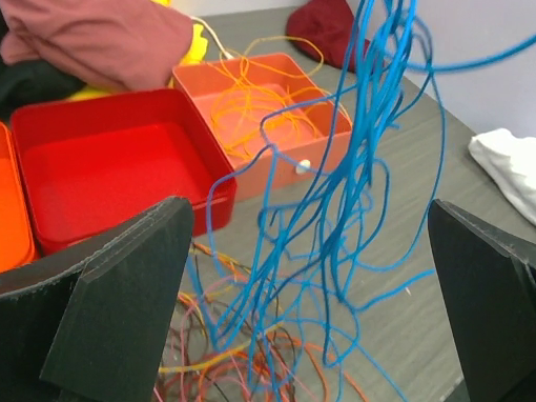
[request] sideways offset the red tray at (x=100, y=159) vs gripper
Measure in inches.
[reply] 9.8 in left
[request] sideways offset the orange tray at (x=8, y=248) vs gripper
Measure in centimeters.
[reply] 28.2 cm left
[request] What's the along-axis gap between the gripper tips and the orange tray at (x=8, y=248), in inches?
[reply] 3.9 in
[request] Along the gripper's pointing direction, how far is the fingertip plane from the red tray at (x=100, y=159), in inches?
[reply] 8.9 in
